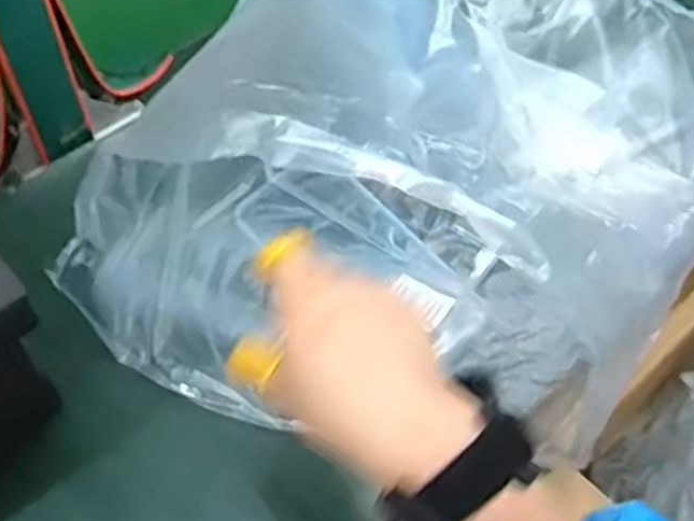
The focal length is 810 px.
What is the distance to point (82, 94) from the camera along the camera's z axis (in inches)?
22.48

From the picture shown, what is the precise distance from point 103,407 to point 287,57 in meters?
0.242

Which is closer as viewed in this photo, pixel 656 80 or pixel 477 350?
pixel 477 350

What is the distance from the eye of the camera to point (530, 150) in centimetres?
54.1

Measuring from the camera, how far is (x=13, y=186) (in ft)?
1.853

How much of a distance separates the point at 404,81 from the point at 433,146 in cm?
7.8

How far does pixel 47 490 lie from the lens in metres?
0.451

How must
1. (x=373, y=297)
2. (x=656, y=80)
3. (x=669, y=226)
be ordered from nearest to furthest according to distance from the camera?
(x=373, y=297) < (x=669, y=226) < (x=656, y=80)

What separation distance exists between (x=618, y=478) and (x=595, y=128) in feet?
0.958

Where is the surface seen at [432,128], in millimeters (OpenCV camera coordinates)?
(49, -76, 492)

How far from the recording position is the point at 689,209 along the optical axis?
563 millimetres

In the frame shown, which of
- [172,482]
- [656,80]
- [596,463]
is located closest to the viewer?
[172,482]

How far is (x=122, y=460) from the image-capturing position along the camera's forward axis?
0.473 metres

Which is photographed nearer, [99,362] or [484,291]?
[99,362]

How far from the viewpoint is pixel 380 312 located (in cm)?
34.1

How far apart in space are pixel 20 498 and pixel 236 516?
0.412ft

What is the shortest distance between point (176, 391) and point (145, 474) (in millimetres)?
54

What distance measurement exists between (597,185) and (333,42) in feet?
0.642

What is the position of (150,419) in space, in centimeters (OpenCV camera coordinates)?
(-12.2, 9.8, 48.9)

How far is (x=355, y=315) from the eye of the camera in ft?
1.100

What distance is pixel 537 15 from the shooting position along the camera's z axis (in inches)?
24.46

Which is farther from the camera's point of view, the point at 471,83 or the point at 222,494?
the point at 471,83

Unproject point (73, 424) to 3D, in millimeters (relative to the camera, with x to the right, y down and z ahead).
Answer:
(-165, 99, 473)
